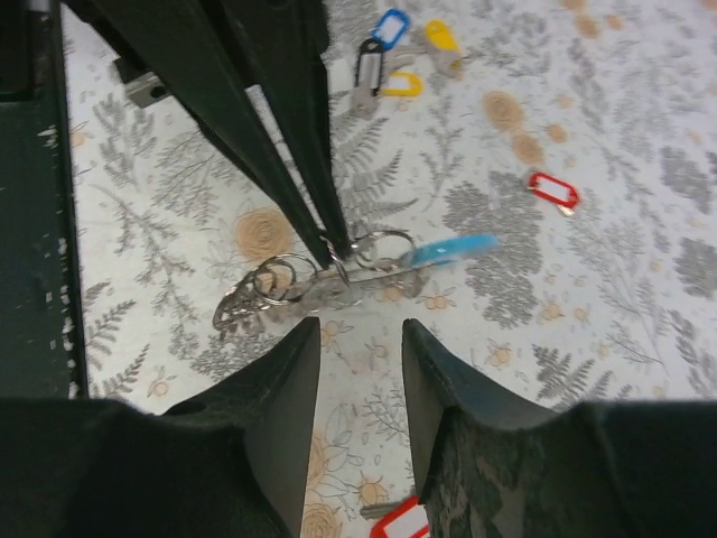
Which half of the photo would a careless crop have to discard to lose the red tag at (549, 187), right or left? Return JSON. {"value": "right"}
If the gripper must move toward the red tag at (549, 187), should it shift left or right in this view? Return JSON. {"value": "right"}
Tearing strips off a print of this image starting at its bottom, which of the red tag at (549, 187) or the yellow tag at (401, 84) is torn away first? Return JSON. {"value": "the red tag"}
